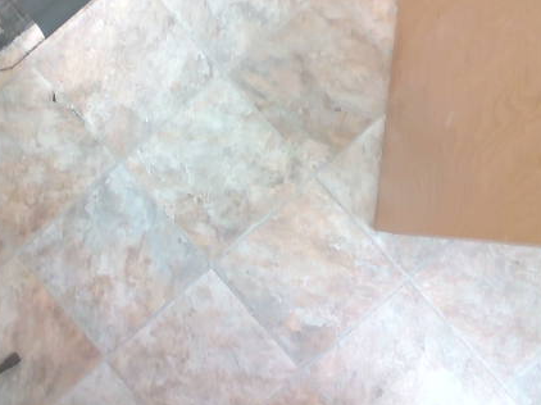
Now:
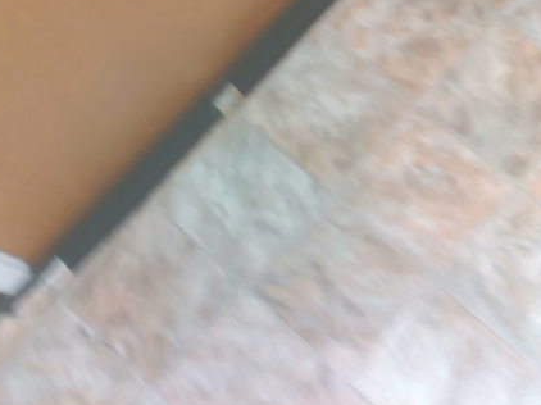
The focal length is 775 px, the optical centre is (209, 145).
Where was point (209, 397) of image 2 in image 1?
[174, 174]
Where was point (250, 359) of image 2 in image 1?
[219, 141]
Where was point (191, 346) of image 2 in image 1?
[161, 123]
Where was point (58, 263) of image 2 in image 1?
[28, 21]
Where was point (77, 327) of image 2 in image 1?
[46, 92]
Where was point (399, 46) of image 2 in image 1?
out of view
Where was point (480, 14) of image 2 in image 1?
out of view
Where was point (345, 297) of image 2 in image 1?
[323, 90]
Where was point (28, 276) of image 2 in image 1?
out of view
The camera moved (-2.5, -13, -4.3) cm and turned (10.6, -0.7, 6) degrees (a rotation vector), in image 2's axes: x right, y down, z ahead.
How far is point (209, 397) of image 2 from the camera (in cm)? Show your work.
Same point in image 1: (174, 174)
Lens distortion: small
Without the rotation = (174, 174) rotated by (-10.6, 0.7, -6) degrees = (194, 323)
Disparity in y = 323 − 397 = -74 px
Pixels from centre = 323 − 145 = 178 px
Depth = (focal length × move down − pixels from centre × move ahead) / disparity = (775 × (-13) − 178 × (-4.3)) / (-74) = (-10075 − (-765.4)) / (-74) = -9309.6 / (-74) = 125.8 cm
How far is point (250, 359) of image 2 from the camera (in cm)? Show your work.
Same point in image 1: (219, 141)
Lens distortion: small
Without the rotation = (219, 141) rotated by (-10.6, 0.7, -6) degrees = (236, 284)
Disparity in y = 284 − 359 = -75 px
Pixels from centre = 284 − 145 = 139 px
Depth = (focal length × move down − pixels from centre × move ahead) / disparity = (775 × (-13) − 139 × (-4.3)) / (-75) = (-10075 − (-597.7)) / (-75) = -9477.3 / (-75) = 126.4 cm
